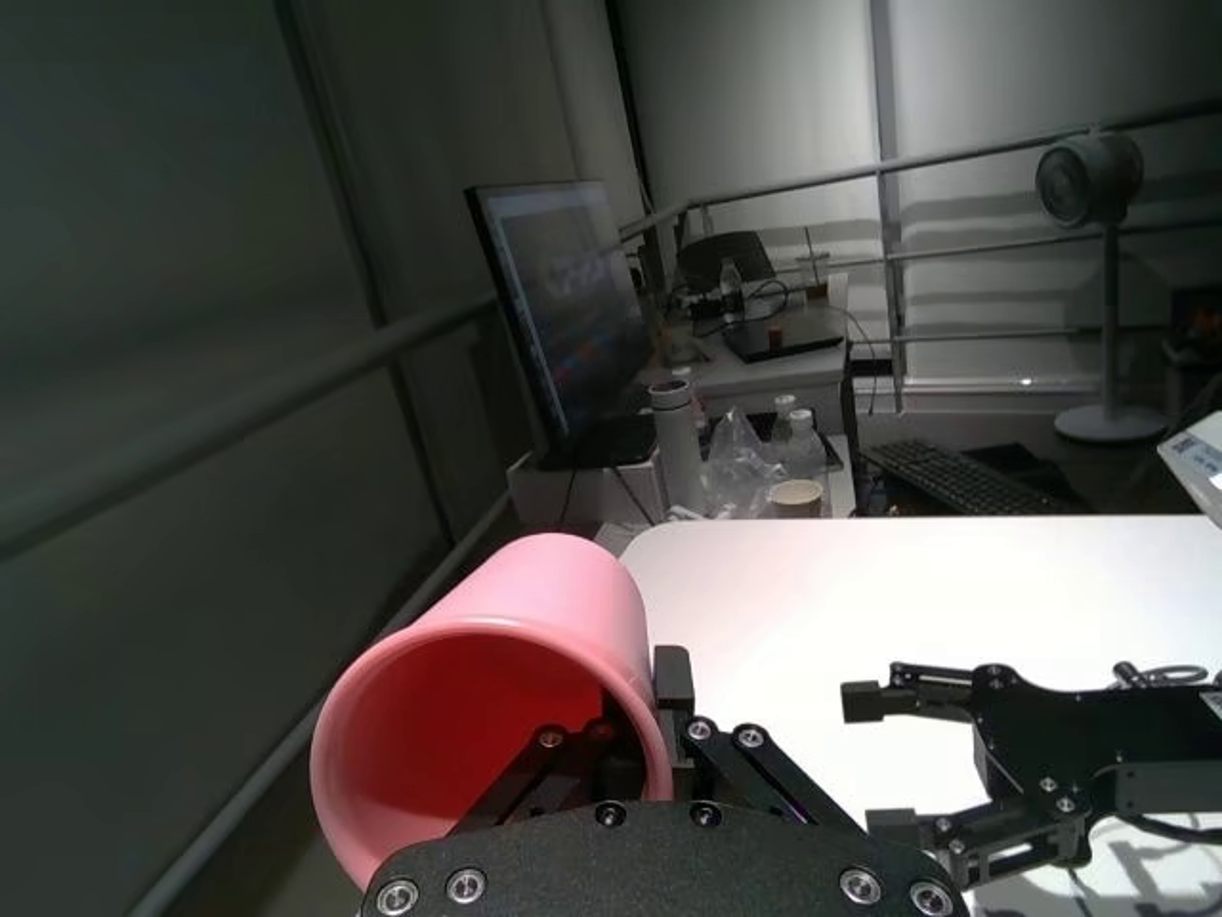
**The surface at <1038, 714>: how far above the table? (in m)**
0.122 m

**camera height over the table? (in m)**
0.348 m

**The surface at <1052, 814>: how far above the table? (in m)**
0.119 m

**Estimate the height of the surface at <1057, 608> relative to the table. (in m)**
0.000 m

